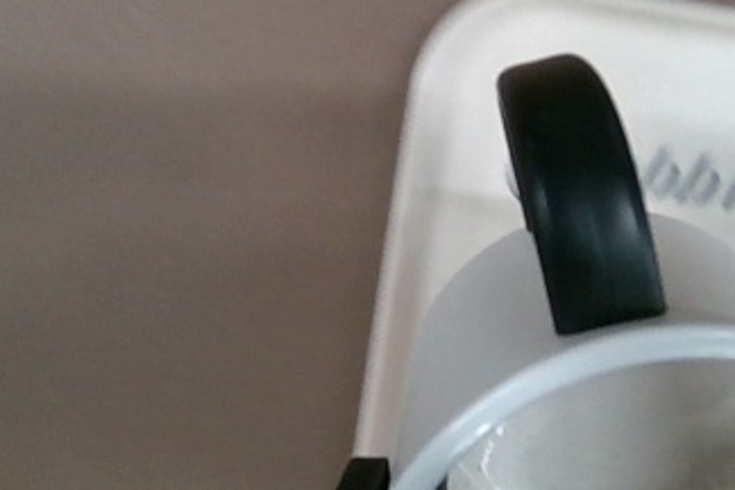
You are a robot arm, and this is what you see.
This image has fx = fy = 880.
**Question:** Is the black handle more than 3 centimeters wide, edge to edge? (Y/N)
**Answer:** N

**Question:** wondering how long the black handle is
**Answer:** 3.9 centimeters

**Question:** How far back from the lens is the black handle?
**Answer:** 11.7 centimeters

